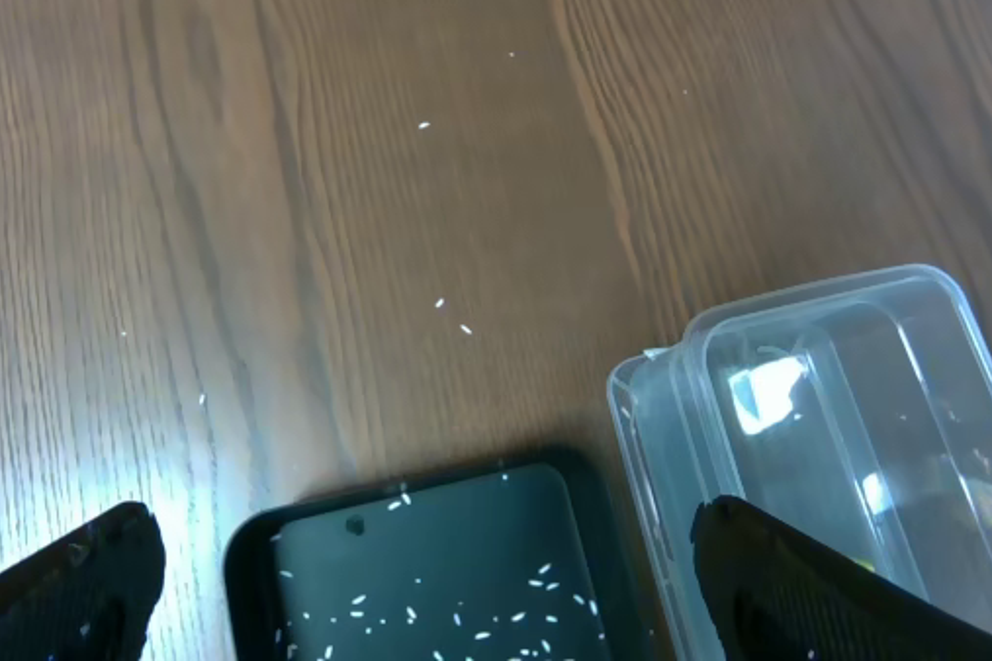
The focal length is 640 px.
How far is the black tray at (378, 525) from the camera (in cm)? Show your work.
Actual span ≈ 20.2 cm
Opposite edges: (227, 554), (617, 554)
Span in the image = 617 - 227 = 390 px
Depth = focal length * actual span / span in the image = 640 * 20.2 / 390 = 33.1 cm
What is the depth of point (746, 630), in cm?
8.4
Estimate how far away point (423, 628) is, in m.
0.323
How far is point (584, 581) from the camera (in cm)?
33.2
